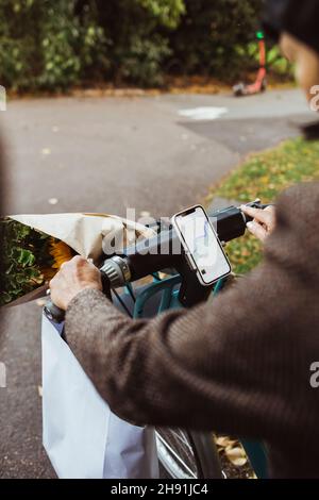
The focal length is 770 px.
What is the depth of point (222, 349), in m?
1.12
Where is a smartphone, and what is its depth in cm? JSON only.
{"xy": [201, 245], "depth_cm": 149.2}
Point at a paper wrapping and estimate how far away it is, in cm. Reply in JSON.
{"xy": [83, 236], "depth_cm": 151.8}
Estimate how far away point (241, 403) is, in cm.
111.9
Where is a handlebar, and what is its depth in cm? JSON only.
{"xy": [166, 260], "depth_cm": 150.7}
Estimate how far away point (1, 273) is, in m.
1.48
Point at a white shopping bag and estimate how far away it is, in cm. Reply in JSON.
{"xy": [87, 421], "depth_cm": 144.6}
